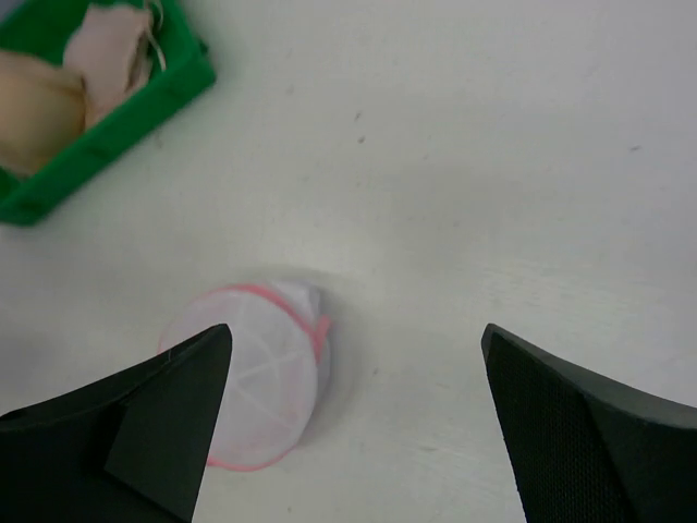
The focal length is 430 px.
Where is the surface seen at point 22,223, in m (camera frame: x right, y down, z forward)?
(-0.444, -0.059, 0.560)

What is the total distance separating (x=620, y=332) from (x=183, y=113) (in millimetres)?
519

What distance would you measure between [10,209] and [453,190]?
527 mm

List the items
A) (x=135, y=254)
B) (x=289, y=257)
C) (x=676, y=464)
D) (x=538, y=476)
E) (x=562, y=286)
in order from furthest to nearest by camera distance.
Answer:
(x=135, y=254) → (x=289, y=257) → (x=562, y=286) → (x=538, y=476) → (x=676, y=464)

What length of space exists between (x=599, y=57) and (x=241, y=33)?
1.276 feet

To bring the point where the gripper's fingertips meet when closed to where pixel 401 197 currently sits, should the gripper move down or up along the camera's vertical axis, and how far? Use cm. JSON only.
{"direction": "up", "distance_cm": 8.7}

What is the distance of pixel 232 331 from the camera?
1.213 feet

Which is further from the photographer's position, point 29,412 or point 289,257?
point 289,257

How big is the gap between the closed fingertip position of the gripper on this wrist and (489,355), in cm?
4.7

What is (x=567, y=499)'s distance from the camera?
87 millimetres

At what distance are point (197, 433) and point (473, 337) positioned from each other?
30.3 cm

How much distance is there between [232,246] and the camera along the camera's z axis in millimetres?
471

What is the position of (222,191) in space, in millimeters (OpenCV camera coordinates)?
(-153, -88, 485)

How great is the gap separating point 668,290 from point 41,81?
0.675 metres

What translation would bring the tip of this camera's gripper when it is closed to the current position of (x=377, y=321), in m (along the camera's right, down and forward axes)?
(0.021, 0.033, 0.261)

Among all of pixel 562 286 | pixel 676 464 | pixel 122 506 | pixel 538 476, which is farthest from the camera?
pixel 562 286

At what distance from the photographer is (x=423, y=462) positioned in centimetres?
38.1

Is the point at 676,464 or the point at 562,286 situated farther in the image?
the point at 562,286

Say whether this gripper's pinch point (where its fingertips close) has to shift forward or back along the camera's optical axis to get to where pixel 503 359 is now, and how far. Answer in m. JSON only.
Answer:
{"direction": "back", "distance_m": 0.025}

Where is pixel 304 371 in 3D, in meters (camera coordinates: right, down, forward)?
(-0.044, 0.086, 0.358)

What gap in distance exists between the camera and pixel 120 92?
0.525m

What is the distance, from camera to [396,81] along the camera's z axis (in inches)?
17.17

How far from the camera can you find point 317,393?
0.385m

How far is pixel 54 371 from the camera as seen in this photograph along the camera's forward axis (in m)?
0.531

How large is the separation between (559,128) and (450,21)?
157mm

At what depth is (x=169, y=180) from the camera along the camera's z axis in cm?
51.2

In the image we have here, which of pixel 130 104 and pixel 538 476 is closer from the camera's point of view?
pixel 538 476
